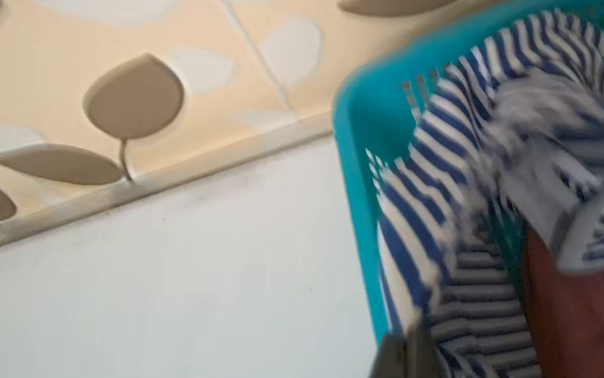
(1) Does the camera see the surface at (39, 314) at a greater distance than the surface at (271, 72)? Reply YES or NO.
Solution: YES.
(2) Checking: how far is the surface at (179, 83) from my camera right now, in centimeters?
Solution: 38.7 centimetres.
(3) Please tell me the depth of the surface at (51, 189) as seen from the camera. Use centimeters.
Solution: 51.7 centimetres.
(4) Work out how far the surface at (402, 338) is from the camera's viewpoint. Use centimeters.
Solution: 8.8 centimetres.
